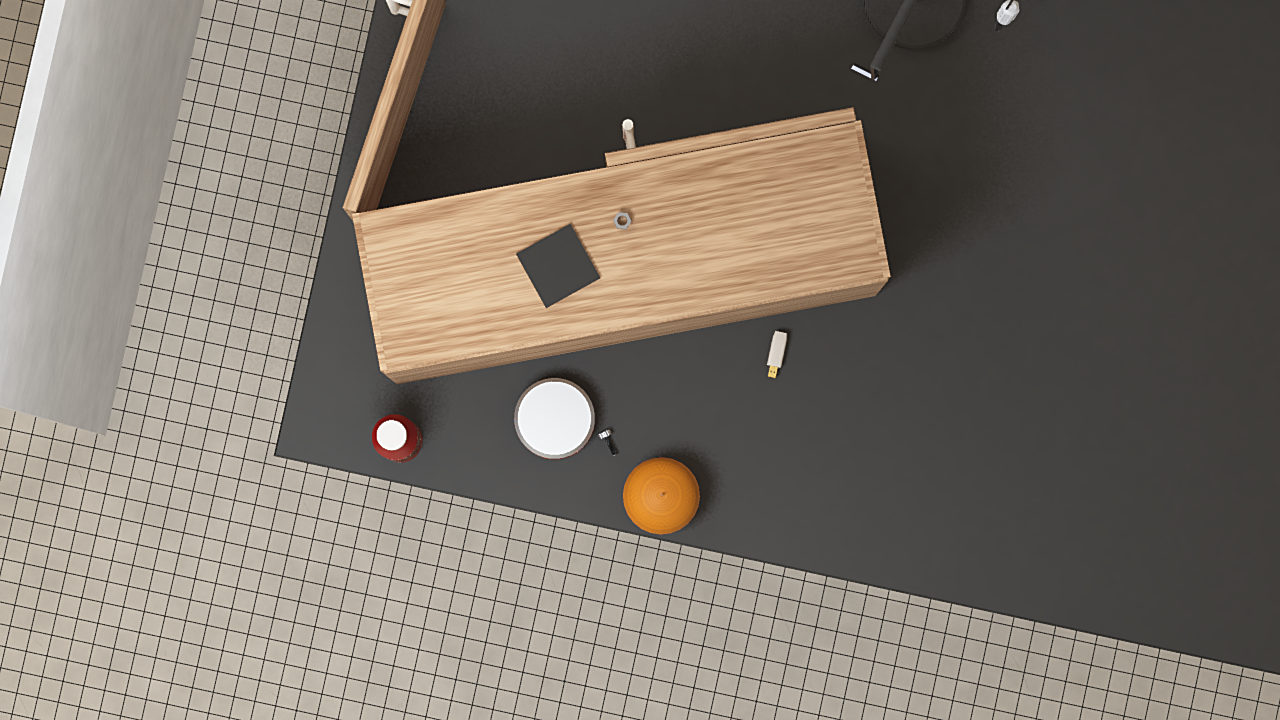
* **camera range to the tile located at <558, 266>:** 12.5 ft.
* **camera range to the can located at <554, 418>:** 13.1 ft.
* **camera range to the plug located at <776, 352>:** 13.2 ft.
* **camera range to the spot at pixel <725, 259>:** 12.6 ft.
